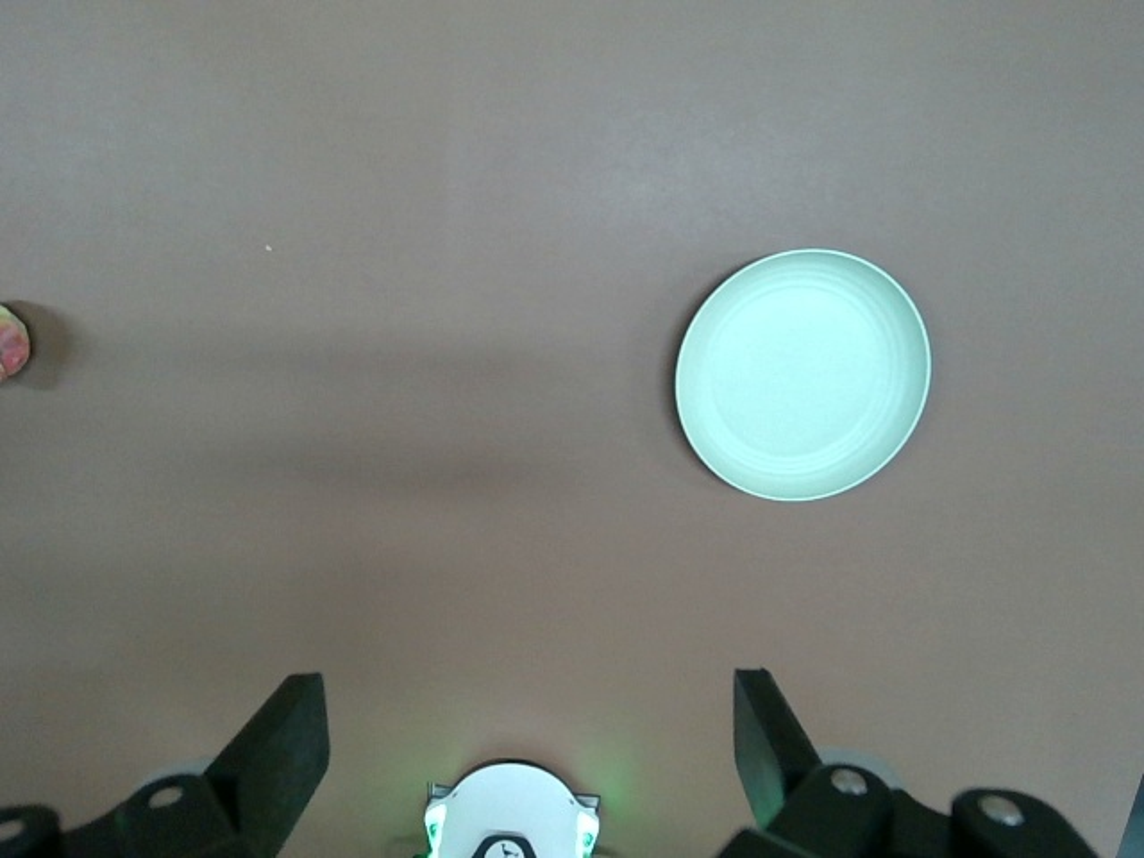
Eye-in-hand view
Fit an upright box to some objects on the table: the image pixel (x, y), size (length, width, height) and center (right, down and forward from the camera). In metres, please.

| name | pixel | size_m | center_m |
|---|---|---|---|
| mint green plate | [803, 374] | [0.218, 0.216, 0.019] | [0.203, -0.045, 0.614] |

